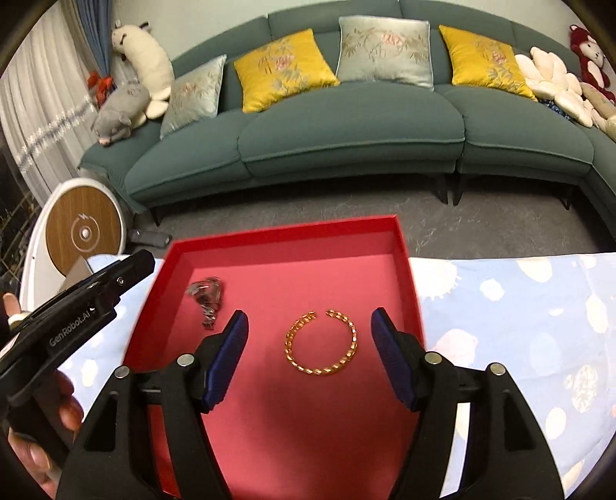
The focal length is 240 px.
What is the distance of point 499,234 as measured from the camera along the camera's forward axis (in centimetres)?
62.8

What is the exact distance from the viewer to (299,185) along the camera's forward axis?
3.468 feet

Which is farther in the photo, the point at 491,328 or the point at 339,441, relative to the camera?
the point at 491,328

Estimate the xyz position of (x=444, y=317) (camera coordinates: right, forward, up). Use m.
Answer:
(0.112, 0.165, -0.056)

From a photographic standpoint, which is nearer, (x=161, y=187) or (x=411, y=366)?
(x=411, y=366)

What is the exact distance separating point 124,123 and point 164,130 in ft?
0.848

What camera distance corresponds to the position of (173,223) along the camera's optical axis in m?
1.143

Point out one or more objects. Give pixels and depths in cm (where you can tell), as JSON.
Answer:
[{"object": "gold open bangle", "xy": [321, 348]}, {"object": "tray", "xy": [385, 288], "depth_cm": 19.9}, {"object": "watch", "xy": [205, 296], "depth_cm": 21.8}]

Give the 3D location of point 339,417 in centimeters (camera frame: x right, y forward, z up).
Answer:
(2.2, 13.7, -11.9)

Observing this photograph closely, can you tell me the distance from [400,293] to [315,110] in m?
0.654

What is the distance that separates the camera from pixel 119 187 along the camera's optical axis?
885mm

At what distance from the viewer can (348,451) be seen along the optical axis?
11.7cm

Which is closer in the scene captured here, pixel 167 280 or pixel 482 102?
pixel 167 280

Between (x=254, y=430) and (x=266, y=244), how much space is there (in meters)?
0.169

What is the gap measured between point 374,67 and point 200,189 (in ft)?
2.824

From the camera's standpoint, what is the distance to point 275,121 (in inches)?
26.45

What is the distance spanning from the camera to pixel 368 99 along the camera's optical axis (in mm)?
620

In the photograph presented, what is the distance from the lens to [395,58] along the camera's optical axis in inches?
26.07
